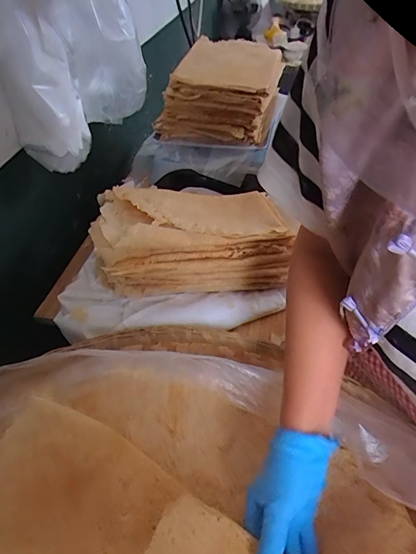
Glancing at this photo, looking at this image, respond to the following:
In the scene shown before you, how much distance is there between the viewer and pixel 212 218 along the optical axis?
662 millimetres

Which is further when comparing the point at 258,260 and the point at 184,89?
the point at 184,89

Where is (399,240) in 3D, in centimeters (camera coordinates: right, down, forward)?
(11.7, -2.2, 24.0)

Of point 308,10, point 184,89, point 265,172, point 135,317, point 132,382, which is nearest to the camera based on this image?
point 265,172

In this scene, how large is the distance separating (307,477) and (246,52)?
2.827ft

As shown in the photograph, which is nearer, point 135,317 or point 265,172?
point 265,172

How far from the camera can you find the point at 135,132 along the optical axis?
1231mm

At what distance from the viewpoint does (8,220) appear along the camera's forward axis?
67.2 centimetres

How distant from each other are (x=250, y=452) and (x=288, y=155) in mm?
342

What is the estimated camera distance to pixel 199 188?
2.643 feet

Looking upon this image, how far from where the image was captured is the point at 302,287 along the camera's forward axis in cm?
41.8

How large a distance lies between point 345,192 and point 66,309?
1.530 feet

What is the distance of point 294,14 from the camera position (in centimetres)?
231.4

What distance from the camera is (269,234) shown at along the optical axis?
60.2cm

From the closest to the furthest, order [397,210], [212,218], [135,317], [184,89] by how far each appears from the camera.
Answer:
[397,210] → [135,317] → [212,218] → [184,89]

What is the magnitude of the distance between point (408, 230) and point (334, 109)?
8.9cm

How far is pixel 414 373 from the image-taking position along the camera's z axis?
0.311m

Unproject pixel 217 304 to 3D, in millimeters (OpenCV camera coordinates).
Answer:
(15, 43, 609)

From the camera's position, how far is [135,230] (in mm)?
578

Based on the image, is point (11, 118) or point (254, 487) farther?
point (11, 118)

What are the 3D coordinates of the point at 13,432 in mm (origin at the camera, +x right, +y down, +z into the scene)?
(-205, 164, 415)

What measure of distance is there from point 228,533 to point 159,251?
35.3 centimetres

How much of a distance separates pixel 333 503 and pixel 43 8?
722 mm
